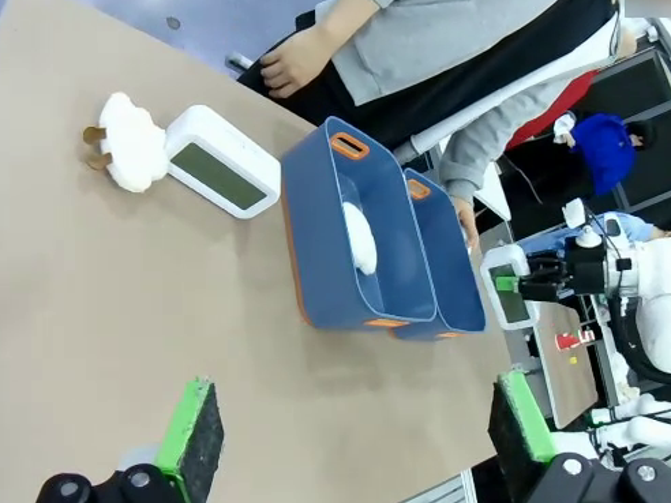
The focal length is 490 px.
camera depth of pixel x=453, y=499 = 102 cm
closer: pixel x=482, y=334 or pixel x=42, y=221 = Pixel x=42, y=221
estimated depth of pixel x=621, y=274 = 65 cm
